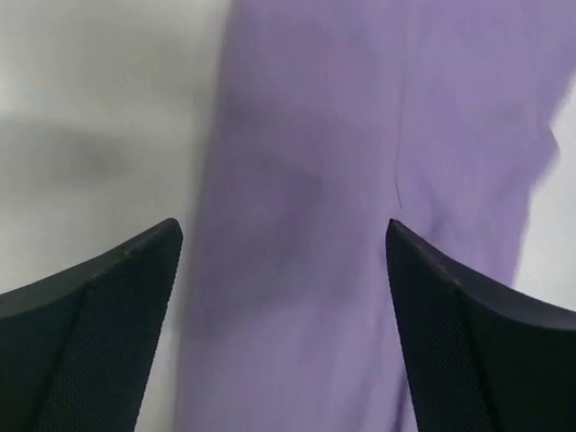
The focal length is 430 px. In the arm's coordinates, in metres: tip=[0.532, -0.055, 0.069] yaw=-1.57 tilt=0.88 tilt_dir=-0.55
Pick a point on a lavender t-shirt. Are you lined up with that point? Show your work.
Lavender t-shirt: pixel (385, 78)
Where the gripper would land, going straight down: (225, 201)
Error right in the picture ≈ 0.089 m
Error up in the picture ≈ 0.057 m
Picture right, in the arm's axes = (cos(yaw), sin(yaw)) = (cos(-1.57), sin(-1.57)) = (0.001, -1.000)
Picture up, in the arm's axes = (-sin(yaw), cos(yaw)) = (1.000, 0.001)
Move = error right × picture right + error up × picture up = 0.089 × (0.001, -1.000) + 0.057 × (1.000, 0.001) = (0.057, -0.089) m
Target = tip + move = (0.532, -0.055) + (0.057, -0.089) = (0.589, -0.144) m
Length of the move = √(0.057² + (-0.089)²) = 0.106 m
Lined up (within 0.02 m)? 0.106 ≥ 0.02, so no
